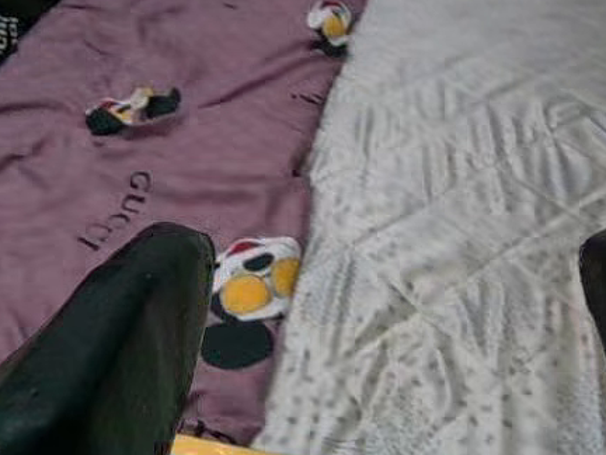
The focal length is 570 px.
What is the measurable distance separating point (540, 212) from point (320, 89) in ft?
0.982

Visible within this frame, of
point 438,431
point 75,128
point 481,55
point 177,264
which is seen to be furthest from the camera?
point 481,55

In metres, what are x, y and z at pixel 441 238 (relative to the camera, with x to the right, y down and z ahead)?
(0.129, 0.010, 0.524)

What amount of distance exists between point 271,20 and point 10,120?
343 millimetres

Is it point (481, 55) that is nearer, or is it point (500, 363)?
point (500, 363)

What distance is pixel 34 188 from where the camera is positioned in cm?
58.6

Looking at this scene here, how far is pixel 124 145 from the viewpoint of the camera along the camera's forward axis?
610 millimetres

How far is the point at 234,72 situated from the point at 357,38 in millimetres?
199

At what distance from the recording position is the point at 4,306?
1.572 ft

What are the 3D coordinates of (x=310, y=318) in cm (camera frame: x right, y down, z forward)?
(0.7, 7.5, 47.6)

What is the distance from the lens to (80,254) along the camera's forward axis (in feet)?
1.703

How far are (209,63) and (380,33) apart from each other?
0.829 ft

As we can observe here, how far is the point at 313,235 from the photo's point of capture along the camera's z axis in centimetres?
54.0

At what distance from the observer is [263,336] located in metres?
0.448

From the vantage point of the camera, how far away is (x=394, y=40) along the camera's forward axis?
78.5 cm

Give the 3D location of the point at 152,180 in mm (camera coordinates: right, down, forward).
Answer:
(-145, -46, 570)

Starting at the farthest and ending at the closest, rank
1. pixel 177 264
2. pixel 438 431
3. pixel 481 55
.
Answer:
pixel 481 55
pixel 438 431
pixel 177 264

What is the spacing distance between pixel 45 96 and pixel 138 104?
0.434ft

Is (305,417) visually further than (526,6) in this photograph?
No

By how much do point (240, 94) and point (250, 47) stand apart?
0.100 meters

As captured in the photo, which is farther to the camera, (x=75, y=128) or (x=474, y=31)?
(x=474, y=31)

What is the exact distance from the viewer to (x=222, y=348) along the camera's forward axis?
1.445 feet

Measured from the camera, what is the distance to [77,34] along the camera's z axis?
80.3 centimetres
